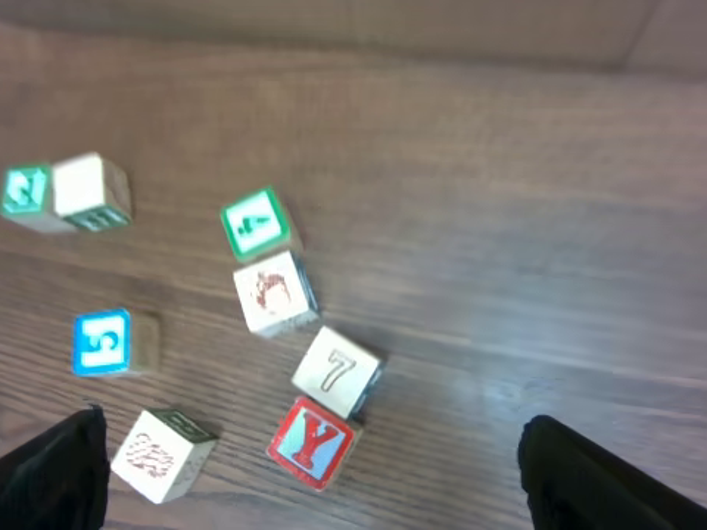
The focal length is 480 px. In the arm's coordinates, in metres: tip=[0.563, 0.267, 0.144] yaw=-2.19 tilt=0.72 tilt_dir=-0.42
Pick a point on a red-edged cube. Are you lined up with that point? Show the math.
Red-edged cube: pixel (315, 439)
Spot straight below the gripper: (378, 415)
Error right in the picture ≈ -0.025 m
Error up in the picture ≈ -0.009 m
Picture right, in the arm's axes = (cos(yaw), sin(yaw)) = (cos(-2.19), sin(-2.19)) = (-0.580, -0.814)
Picture up, in the arm's axes = (-sin(yaw), cos(yaw)) = (0.814, -0.580)
Move = error right · picture right + error up · picture up = -0.025 · (-0.580, -0.814) + (-0.009) · (0.814, -0.580) = (0.007, 0.026) m
Goal = tip + move = (0.563, 0.267) + (0.007, 0.026) = (0.570, 0.293) m
Distance to move = √(0.007² + 0.026²) = 0.027 m
Lined up (within 0.02 m)? 0.027 ≥ 0.02, so no
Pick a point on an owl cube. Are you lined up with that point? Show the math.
Owl cube: pixel (115, 348)
Spot straight below the gripper: (378, 415)
Error right in the picture ≈ -0.127 m
Error up in the picture ≈ 0.031 m
Picture right, in the arm's axes = (cos(yaw), sin(yaw)) = (cos(-2.19), sin(-2.19)) = (-0.580, -0.814)
Picture up, in the arm's axes = (-sin(yaw), cos(yaw)) = (0.814, -0.580)
Move = error right · picture right + error up · picture up = -0.127 · (-0.580, -0.814) + 0.031 · (0.814, -0.580) = (0.099, 0.085) m
Goal = tip + move = (0.563, 0.267) + (0.099, 0.085) = (0.662, 0.352) m
Distance to move = √(0.099² + 0.085²) = 0.130 m
Lined up (within 0.02 m)? 0.130 ≥ 0.02, so no
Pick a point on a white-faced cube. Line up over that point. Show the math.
White-faced cube: pixel (168, 446)
Spot straight below the gripper: (378, 415)
Error right in the picture ≈ -0.094 m
Error up in the picture ≈ -0.014 m
Picture right, in the arm's axes = (cos(yaw), sin(yaw)) = (cos(-2.19), sin(-2.19)) = (-0.580, -0.814)
Picture up, in the arm's axes = (-sin(yaw), cos(yaw)) = (0.814, -0.580)
Move = error right · picture right + error up · picture up = -0.094 · (-0.580, -0.814) + (-0.014) · (0.814, -0.580) = (0.043, 0.085) m
Goal = tip + move = (0.563, 0.267) + (0.043, 0.085) = (0.606, 0.352) m
Distance to move = √(0.043² + 0.085²) = 0.095 m
Lined up before the move (within 0.02 m)? 0.095 ≥ 0.02, so no
